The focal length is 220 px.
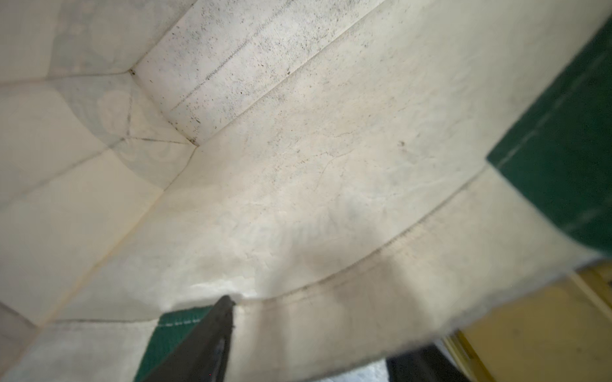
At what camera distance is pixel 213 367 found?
0.082 meters

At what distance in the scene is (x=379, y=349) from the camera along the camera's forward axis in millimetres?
71

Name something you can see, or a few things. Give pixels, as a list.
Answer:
- yellow sharpener [533,326]

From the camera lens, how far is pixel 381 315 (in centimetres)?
7.6

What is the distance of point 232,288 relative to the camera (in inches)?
3.44

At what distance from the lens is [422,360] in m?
0.064

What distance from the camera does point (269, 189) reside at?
0.119 meters
